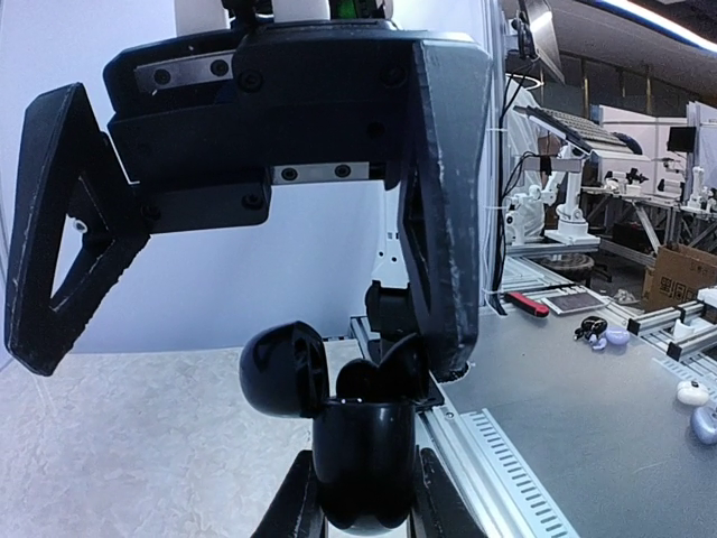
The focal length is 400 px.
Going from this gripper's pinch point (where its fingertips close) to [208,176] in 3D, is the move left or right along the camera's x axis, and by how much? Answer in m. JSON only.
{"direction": "left", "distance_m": 0.054}

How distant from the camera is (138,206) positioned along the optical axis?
12.8cm

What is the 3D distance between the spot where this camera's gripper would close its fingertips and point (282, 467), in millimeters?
351

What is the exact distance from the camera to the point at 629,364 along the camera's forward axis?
528mm

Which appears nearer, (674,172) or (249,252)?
(249,252)

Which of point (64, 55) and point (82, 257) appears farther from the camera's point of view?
point (64, 55)

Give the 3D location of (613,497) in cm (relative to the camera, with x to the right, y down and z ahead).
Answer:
(25.7, 23.1, 29.9)

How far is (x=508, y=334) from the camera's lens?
670mm

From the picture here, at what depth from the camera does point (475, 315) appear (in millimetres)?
68

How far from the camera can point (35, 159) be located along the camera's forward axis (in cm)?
7.7

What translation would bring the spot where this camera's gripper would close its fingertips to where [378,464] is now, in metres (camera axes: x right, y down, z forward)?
(0.002, -0.012, -0.022)

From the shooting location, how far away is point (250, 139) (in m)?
0.121

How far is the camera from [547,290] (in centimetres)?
85.5

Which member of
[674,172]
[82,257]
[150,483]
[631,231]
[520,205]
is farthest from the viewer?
[631,231]

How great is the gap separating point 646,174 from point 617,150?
4.048 meters

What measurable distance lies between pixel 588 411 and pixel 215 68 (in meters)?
0.540

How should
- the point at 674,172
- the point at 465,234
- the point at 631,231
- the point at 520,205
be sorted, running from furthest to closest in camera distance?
the point at 631,231 → the point at 674,172 → the point at 520,205 → the point at 465,234

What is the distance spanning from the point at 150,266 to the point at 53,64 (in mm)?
457

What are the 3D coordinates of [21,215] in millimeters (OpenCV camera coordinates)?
(-83, -13, 72)

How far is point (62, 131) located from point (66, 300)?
0.045 m

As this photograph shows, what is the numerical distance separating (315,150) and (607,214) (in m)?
4.574

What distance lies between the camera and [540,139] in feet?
2.401

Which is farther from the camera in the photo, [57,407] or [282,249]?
[282,249]

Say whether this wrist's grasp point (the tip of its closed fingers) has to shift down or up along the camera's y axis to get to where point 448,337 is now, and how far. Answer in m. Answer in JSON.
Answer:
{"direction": "up", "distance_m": 0.039}

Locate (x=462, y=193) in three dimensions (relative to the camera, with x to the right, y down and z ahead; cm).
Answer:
(2.0, -1.5, 7.4)

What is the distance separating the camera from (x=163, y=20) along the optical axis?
55.1cm

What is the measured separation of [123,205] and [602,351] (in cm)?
69.2
